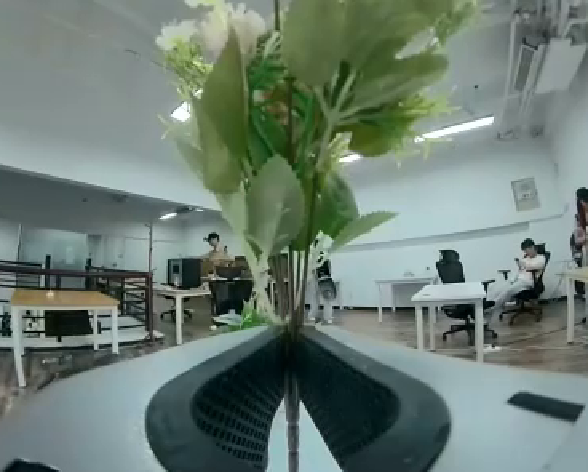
1. What's the distance from my viewpoint to point 234,61?
0.08 m
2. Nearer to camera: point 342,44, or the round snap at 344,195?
There isn't a round snap in this view.
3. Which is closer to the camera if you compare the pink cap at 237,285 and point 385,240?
I don't see a pink cap.
4. In terms of distance from the camera, does point 444,191 exceed the stems at 288,319? (Y/N)
Y
